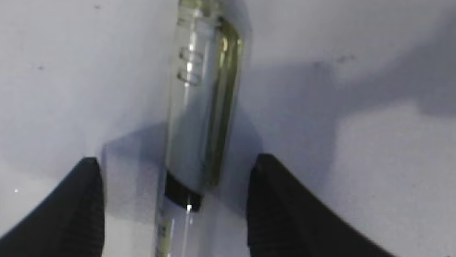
1. From the jaws, how far left or right is the pen near column 194, row 147? Answer in centimeters.
0.5 cm to the right
2. Along the tool's up/down axis, how far is the pen near column 194, row 147 from the gripper's pointing line? Answer in centimeters.
1.1 cm up
